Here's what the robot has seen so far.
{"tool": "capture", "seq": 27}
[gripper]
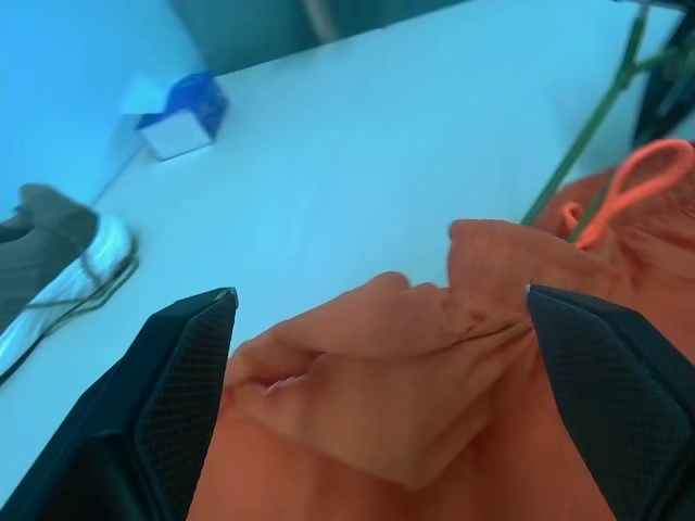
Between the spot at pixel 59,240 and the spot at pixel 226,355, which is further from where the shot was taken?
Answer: spot at pixel 59,240
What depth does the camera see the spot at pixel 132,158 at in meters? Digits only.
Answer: 0.652
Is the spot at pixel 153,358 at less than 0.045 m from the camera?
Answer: no
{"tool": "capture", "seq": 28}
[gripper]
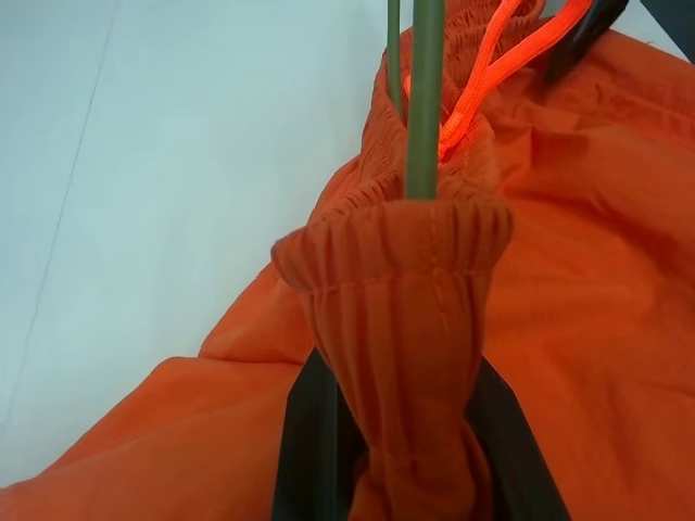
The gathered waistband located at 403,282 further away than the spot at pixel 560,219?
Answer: no
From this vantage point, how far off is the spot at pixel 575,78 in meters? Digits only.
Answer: 0.189
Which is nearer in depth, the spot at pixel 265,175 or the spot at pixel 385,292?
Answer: spot at pixel 385,292
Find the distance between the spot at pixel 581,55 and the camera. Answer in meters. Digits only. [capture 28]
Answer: 0.186
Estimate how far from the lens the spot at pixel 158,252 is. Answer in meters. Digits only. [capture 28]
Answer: 0.244
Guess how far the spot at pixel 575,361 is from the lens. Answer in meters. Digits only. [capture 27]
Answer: 0.084
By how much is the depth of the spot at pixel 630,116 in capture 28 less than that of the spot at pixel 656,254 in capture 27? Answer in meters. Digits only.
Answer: 0.035
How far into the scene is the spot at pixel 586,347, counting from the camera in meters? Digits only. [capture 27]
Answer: 0.079
